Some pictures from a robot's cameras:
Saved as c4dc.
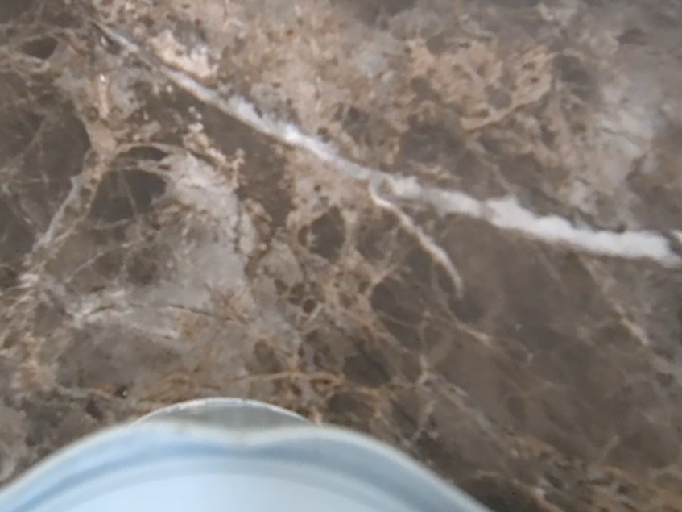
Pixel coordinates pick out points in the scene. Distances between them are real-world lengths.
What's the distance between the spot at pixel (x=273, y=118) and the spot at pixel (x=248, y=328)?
Around 1.7 inches.
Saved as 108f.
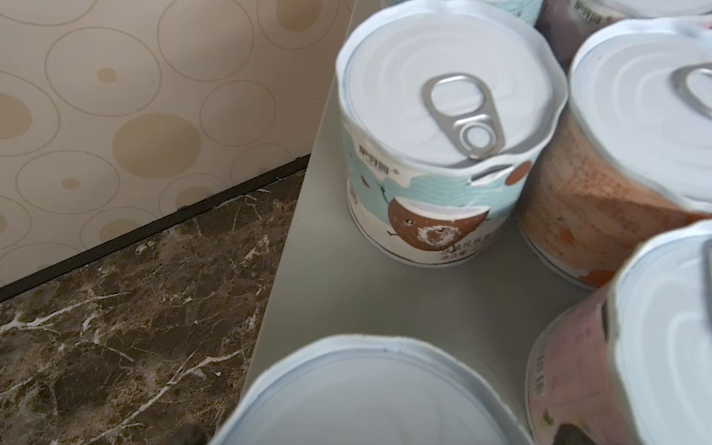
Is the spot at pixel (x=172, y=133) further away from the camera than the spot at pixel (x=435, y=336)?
Yes.
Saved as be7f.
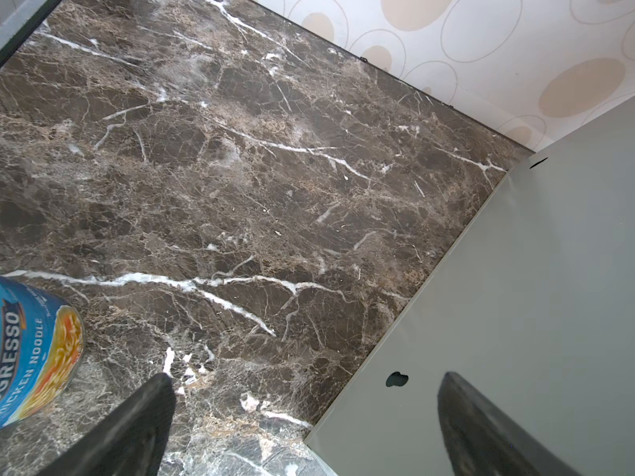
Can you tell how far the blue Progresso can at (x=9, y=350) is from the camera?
Around 4.7 inches.
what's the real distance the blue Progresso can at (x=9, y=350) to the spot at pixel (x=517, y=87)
Around 27.2 inches.
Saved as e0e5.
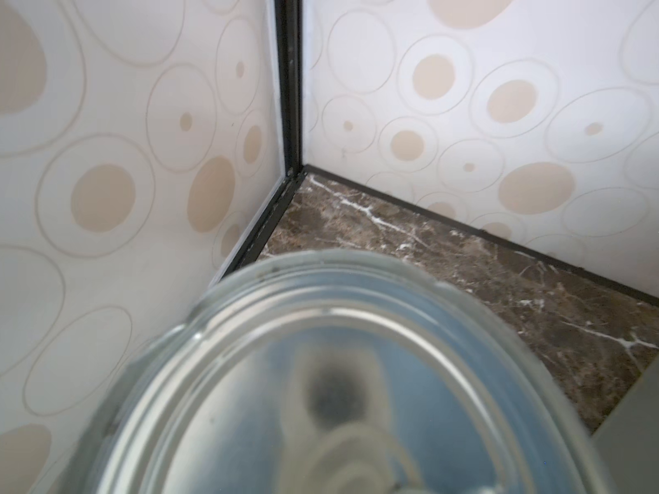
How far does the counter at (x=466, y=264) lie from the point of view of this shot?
Around 19.4 inches.
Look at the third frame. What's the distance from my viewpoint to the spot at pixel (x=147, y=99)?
Around 11.0 inches.
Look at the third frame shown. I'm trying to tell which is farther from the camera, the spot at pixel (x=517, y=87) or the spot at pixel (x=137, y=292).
The spot at pixel (x=517, y=87).
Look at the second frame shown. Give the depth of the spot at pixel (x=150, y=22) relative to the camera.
Around 16.4 inches.
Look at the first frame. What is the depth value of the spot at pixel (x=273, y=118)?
Around 4.6 inches.
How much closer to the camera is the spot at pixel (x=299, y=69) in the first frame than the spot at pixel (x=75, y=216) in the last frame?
4.2 inches.
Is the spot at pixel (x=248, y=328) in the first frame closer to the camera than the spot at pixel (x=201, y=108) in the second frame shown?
Yes.
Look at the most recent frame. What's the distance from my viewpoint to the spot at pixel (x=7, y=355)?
Around 8.4 inches.
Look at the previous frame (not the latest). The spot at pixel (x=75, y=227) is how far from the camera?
Around 8.6 inches.
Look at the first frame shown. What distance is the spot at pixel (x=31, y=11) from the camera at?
Around 4.3 inches.
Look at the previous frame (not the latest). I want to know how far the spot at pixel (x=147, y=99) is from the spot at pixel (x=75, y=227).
Around 5.8 inches.
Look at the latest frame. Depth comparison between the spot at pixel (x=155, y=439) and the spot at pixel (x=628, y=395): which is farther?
The spot at pixel (x=628, y=395).
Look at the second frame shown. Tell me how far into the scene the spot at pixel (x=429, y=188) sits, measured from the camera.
Around 4.6 inches.
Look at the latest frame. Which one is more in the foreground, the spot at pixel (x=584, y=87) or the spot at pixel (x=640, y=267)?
The spot at pixel (x=584, y=87).
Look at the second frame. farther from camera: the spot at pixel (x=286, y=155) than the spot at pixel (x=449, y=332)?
Yes.
